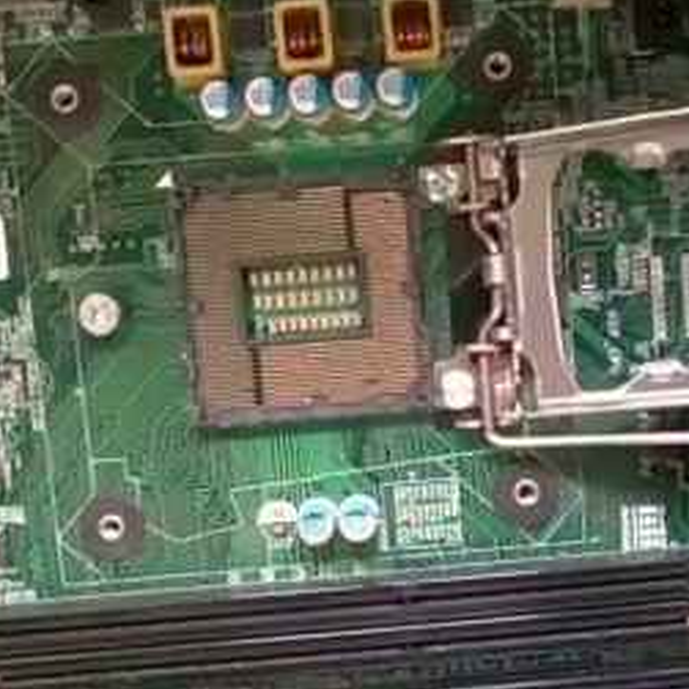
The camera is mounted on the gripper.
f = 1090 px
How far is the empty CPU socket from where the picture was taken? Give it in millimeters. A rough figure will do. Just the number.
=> 192
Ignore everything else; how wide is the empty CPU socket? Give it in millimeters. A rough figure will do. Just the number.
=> 40
